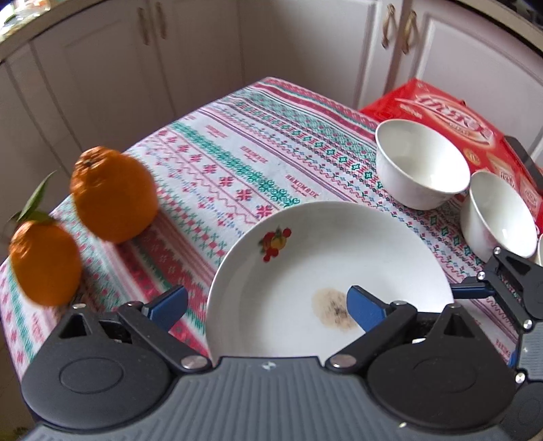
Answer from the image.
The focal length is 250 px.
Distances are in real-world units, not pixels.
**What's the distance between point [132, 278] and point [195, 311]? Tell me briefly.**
Somewhere around 7 centimeters.

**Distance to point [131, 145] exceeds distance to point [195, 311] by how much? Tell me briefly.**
Around 61 centimeters deeper.

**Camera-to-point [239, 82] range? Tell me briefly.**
I'd say 102 centimeters.

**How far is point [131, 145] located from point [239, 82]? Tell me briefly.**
It's about 56 centimeters.

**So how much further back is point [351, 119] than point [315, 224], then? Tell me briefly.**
By about 12 centimeters.

